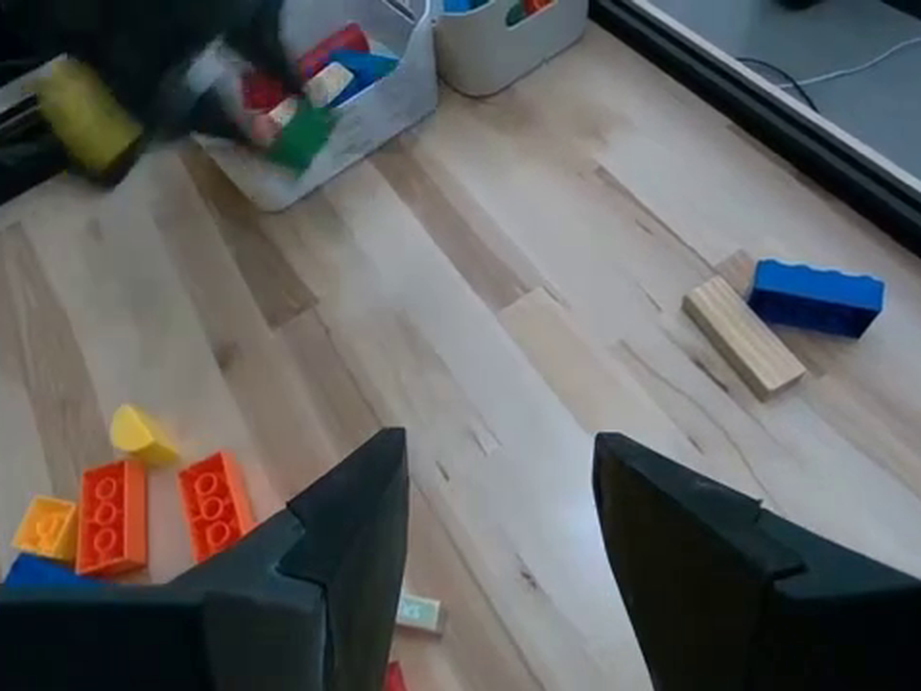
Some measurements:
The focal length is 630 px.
### Toward which side edge of the image should the tan block near (743, 333) be moved to line up with the gripper?
Left.

### In this view, are the fingertips located to the right of the blue brick near (818, 296)?
Nope.

